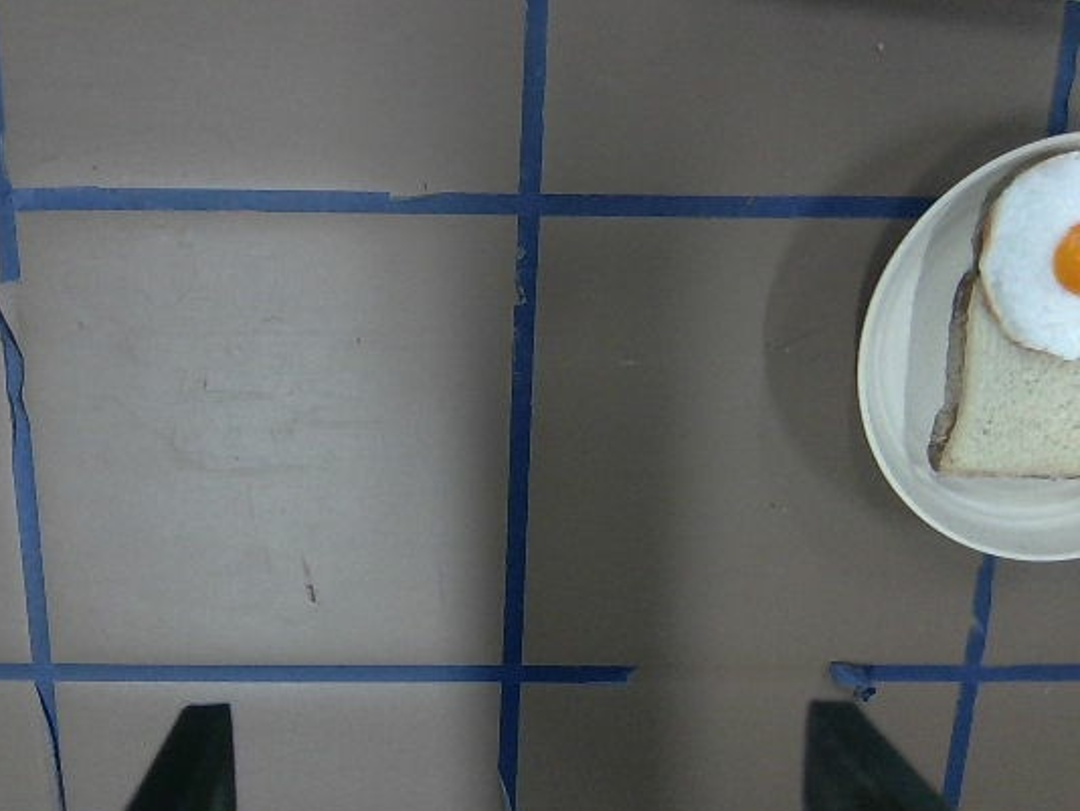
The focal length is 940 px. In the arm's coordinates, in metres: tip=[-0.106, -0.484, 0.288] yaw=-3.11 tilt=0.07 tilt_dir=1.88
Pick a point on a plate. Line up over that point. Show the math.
Plate: pixel (1024, 518)
Going straight down, the gripper lands at: (455, 397)
Error right in the image ≈ 0.277 m
Error up in the image ≈ -0.065 m
Image right, in the arm's axes = (cos(yaw), sin(yaw)) = (cos(-3.11), sin(-3.11)) = (-1.000, -0.032)
Image up, in the arm's axes = (-sin(yaw), cos(yaw)) = (0.032, -1.000)
Move = error right · image right + error up · image up = 0.277 · (-1.000, -0.032) + (-0.065) · (0.032, -1.000) = (-0.279, 0.056) m
Target = tip + move = (-0.106, -0.484) + (-0.279, 0.056) = (-0.385, -0.428) m
Length of the move = √((-0.279)² + 0.056²) = 0.285 m
Lined up to begin with (within 0.02 m)? 0.285 ≥ 0.02, so no
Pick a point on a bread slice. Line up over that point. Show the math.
Bread slice: pixel (1010, 415)
Going straight down, the gripper lands at: (455, 397)
Error right in the image ≈ 0.258 m
Error up in the image ≈ -0.011 m
Image right, in the arm's axes = (cos(yaw), sin(yaw)) = (cos(-3.11), sin(-3.11)) = (-1.000, -0.032)
Image up, in the arm's axes = (-sin(yaw), cos(yaw)) = (0.032, -1.000)
Move = error right · image right + error up · image up = 0.258 · (-1.000, -0.032) + (-0.011) · (0.032, -1.000) = (-0.258, 0.003) m
Target = tip + move = (-0.106, -0.484) + (-0.258, 0.003) = (-0.364, -0.481) m
Length of the move = √((-0.258)² + 0.003²) = 0.258 m
Lined up to begin with (within 0.02 m)? 0.258 ≥ 0.02, so no
